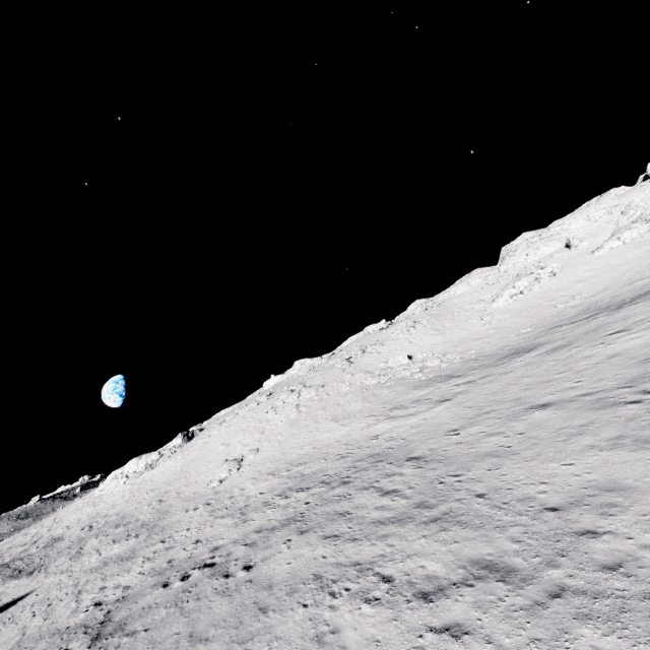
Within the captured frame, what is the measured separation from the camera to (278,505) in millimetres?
18438

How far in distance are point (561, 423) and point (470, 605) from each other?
9136mm

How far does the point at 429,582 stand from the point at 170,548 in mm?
17654

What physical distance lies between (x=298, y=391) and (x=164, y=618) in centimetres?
2987

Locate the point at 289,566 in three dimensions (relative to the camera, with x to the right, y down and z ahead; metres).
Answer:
(-1.26, 8.70, 11.73)

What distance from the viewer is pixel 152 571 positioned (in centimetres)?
1736

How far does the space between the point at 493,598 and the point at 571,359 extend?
57.0 ft

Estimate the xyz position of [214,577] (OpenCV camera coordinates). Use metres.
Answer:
(-4.53, 10.38, 13.37)

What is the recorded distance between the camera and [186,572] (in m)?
15.2

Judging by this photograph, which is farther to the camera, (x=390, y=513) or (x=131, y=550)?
(x=131, y=550)

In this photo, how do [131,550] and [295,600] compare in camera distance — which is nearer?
[295,600]

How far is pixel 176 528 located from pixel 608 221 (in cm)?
7146

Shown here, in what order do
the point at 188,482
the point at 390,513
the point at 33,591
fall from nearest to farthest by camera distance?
the point at 390,513, the point at 33,591, the point at 188,482

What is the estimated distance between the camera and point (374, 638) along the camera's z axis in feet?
24.6

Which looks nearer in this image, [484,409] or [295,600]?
[295,600]

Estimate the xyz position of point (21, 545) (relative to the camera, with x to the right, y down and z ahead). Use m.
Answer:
(-32.97, 24.02, 35.34)

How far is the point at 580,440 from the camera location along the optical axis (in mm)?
11727

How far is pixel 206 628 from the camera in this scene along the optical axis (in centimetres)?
1026

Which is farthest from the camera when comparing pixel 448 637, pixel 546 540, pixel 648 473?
pixel 648 473

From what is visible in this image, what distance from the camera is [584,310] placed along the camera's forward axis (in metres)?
32.1

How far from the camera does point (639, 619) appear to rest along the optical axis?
5863 millimetres

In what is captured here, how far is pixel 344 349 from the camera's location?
5444 centimetres

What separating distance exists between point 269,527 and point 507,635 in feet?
39.3
